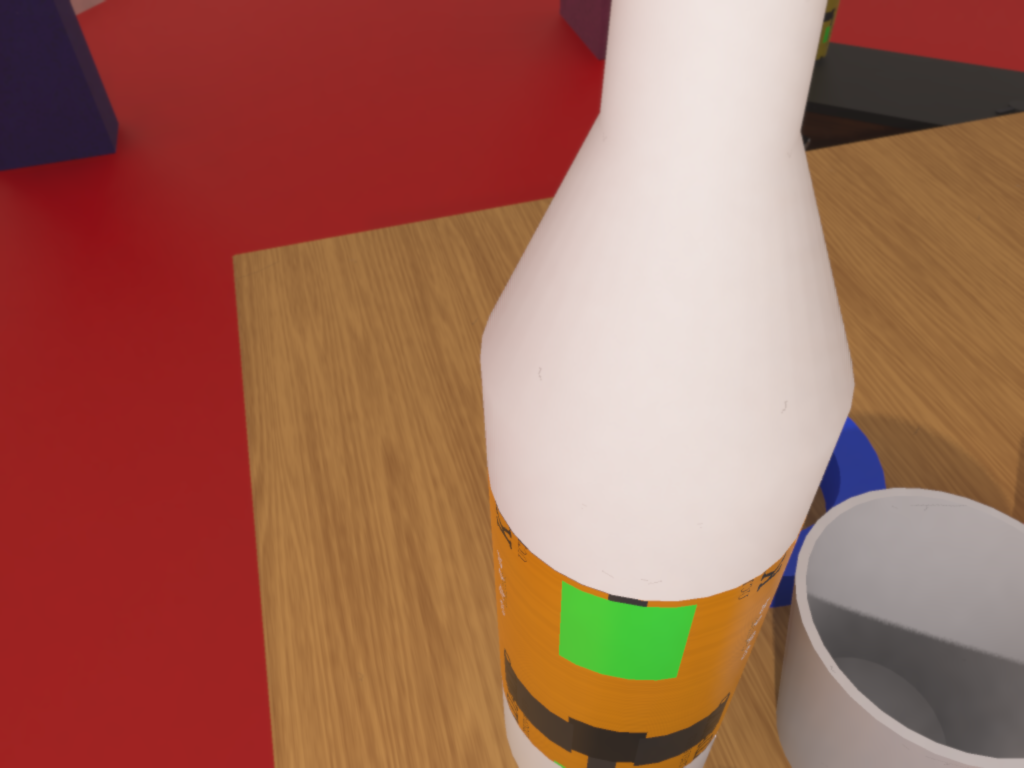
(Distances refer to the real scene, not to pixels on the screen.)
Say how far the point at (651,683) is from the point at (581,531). Around 2.4 in
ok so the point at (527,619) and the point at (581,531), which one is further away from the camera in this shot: The point at (527,619)
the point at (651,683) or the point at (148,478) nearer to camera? The point at (651,683)
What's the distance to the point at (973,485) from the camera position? Around 14.6 in
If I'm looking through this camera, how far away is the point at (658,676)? Around 7.6 in
